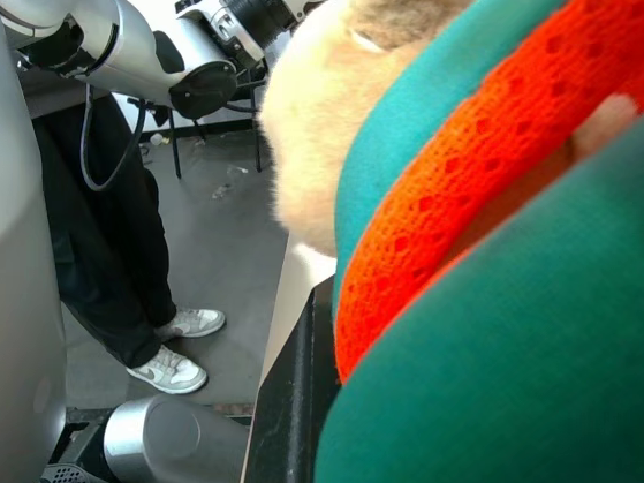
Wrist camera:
[INFO] nearest pick (the spot at <119, 440>, the spot at <378, 161>): the spot at <378, 161>
[INFO] the spot at <338, 31> distance to camera: 0.089m
[INFO] nearer the camera, the spot at <126, 5> or the spot at <453, 318>: the spot at <453, 318>
[INFO] camera depth of the spot at <166, 349>: 1.043m
[INFO] camera depth of the spot at <72, 50>: 0.284m
[INFO] point-to-point distance the spot at <378, 161>–the spot at <126, 5>: 0.315m
